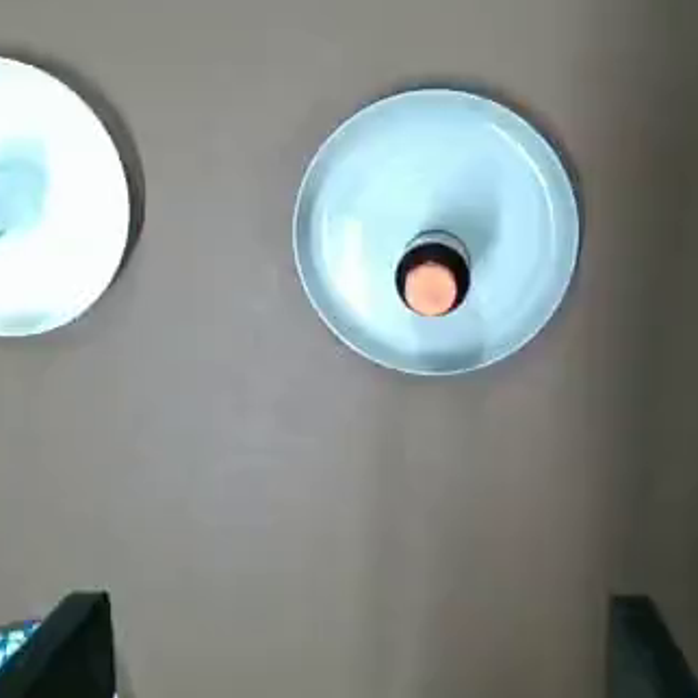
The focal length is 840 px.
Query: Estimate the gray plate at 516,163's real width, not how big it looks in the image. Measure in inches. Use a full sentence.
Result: The real width of the gray plate at 516,163 is roughly 7.3 inches.
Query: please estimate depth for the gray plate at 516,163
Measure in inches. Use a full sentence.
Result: Relative to the camera, the gray plate at 516,163 sits at a depth of 21.5 inches.
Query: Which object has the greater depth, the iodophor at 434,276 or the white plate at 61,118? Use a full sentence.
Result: Checking the iodophor at 434,276 against the white plate at 61,118, the farther from the camera turns out to be the white plate.
